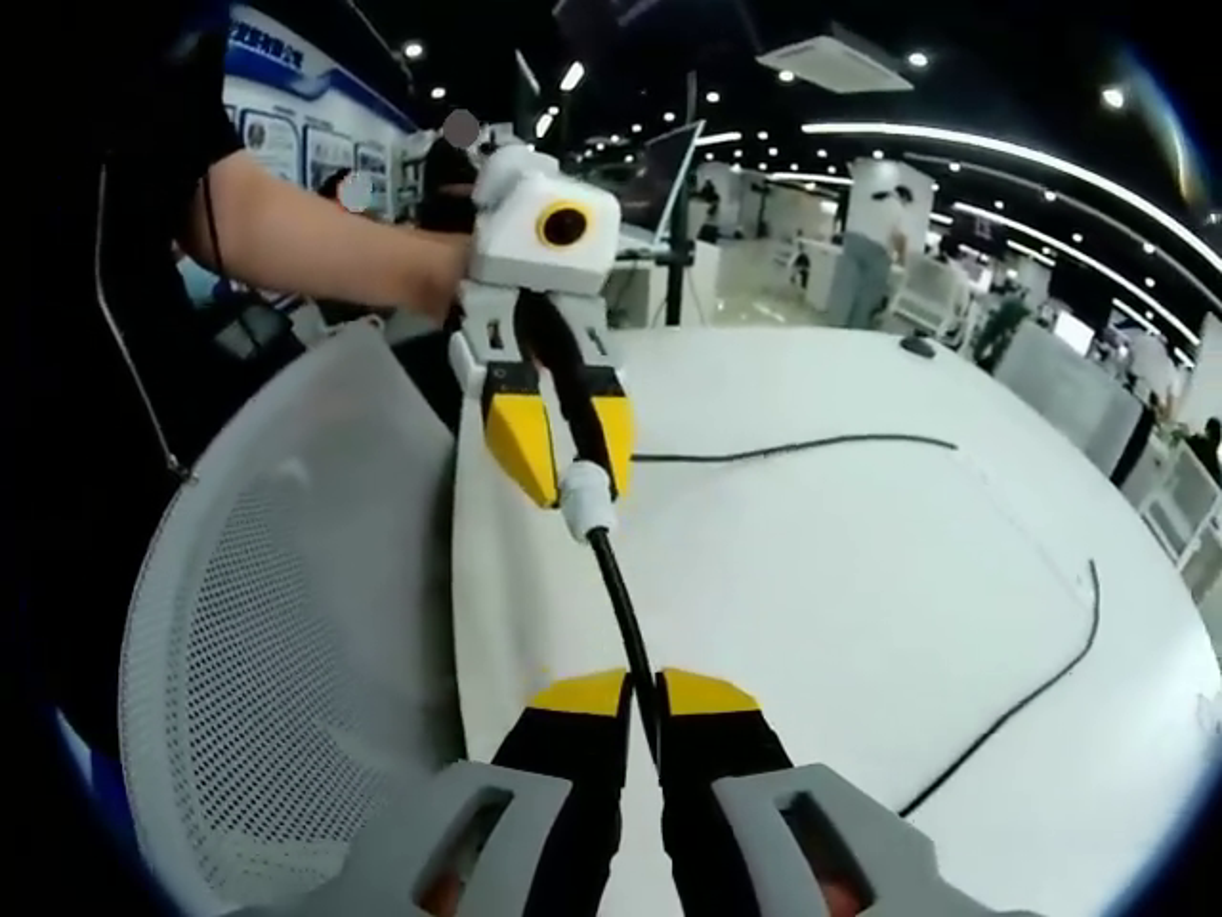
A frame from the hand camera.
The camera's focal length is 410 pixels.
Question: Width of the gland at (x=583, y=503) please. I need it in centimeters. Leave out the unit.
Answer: 1.8

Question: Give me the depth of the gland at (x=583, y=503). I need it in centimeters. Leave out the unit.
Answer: 14.5

